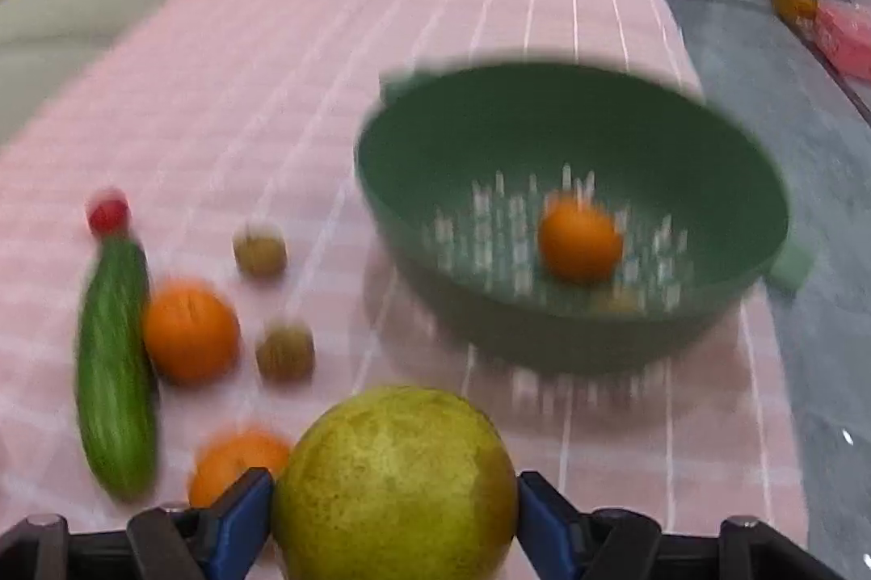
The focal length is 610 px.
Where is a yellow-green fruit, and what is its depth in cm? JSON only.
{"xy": [393, 522], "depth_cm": 11.0}
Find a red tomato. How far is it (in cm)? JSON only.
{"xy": [110, 212], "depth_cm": 35.3}
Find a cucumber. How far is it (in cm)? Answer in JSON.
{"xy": [114, 372], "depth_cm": 24.8}
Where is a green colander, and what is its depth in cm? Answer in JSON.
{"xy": [460, 161], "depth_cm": 33.5}
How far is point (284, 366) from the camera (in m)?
0.271
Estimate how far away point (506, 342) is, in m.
0.234
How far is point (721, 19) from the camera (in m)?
1.611
